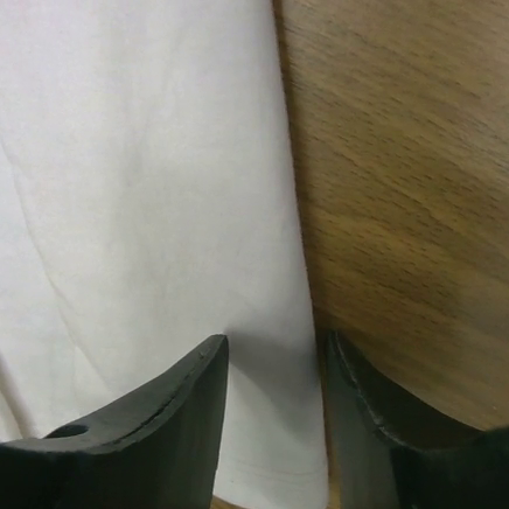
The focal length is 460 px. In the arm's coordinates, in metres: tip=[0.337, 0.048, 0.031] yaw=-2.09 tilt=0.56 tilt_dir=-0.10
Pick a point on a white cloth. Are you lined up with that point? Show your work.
White cloth: at (106, 209)
Going straight down, the gripper lands at: (276, 341)
Offset right in the image ≈ -0.054 m
Offset up in the image ≈ 0.042 m
Image right, in the arm's axes = (cos(yaw), sin(yaw)) = (cos(-2.09), sin(-2.09)) = (-0.496, -0.868)
Image up, in the arm's axes = (-sin(yaw), cos(yaw)) = (0.868, -0.496)
Move = offset right · image right + offset up · image up = -0.054 · (-0.496, -0.868) + 0.042 · (0.868, -0.496) = (0.063, 0.026) m
New position = tip + move = (0.337, 0.048) + (0.063, 0.026) = (0.400, 0.074) m
Distance to move = √(0.063² + 0.026²) = 0.068 m
Lined up (within 0.02 m)? 0.068 ≥ 0.02, so no
